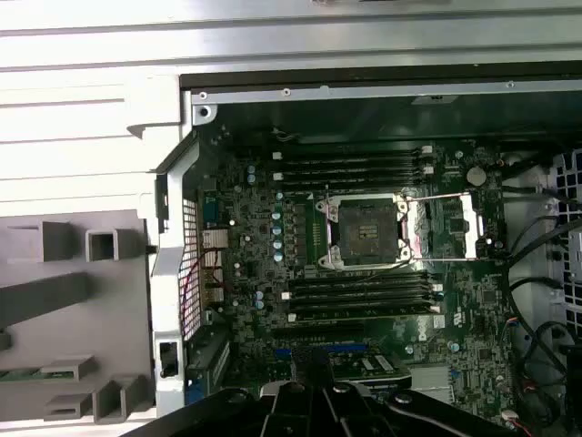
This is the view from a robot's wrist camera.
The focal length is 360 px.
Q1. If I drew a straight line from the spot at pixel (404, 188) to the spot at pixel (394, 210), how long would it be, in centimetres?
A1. 2.6 centimeters

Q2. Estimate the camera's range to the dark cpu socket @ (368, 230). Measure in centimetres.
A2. 36.3 centimeters

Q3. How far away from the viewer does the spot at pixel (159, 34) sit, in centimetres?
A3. 38.5 centimeters

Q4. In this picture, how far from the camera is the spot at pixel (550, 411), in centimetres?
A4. 36.2 centimeters

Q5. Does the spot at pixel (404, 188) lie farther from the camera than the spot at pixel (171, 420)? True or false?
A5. true

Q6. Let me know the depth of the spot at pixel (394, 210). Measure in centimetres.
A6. 36.2 centimeters

